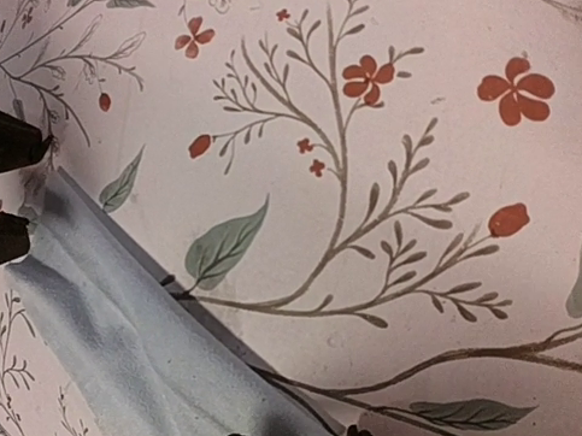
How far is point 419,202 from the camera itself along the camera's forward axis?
0.293 ft

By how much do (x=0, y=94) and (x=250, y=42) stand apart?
15.6 centimetres

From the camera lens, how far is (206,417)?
109 millimetres

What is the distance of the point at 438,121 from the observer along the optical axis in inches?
3.46

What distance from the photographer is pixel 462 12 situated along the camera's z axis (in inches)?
3.37

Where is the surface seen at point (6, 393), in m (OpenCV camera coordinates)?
(-0.149, 0.089, 0.165)

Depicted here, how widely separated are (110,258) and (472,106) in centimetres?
11.5

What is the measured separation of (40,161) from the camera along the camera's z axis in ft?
0.493

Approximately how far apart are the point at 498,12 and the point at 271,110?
2.48 inches

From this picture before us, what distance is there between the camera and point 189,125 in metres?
0.117

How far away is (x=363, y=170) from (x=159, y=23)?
0.088m

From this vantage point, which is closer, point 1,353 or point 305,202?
point 305,202

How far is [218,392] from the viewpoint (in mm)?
107

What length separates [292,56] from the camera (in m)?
0.104

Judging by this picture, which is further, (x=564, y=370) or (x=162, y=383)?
(x=162, y=383)

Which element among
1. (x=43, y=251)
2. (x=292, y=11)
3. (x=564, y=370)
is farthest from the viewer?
(x=43, y=251)

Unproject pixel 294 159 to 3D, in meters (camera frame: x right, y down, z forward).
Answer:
(0.001, -0.015, 0.102)

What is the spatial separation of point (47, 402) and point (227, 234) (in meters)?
0.125

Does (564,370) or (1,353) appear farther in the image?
(1,353)

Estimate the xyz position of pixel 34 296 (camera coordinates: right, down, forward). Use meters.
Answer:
(-0.106, 0.031, 0.144)

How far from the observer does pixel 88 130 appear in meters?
0.137

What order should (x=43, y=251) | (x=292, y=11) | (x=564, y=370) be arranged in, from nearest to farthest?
(x=564, y=370) < (x=292, y=11) < (x=43, y=251)
